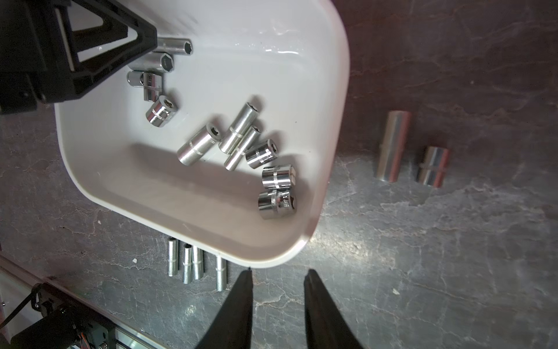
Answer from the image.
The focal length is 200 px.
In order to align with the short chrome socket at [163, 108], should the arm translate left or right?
Left.

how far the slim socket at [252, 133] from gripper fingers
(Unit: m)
Approximately 0.121 m.

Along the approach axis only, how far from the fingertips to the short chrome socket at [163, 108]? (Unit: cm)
Approximately 14.8 cm.

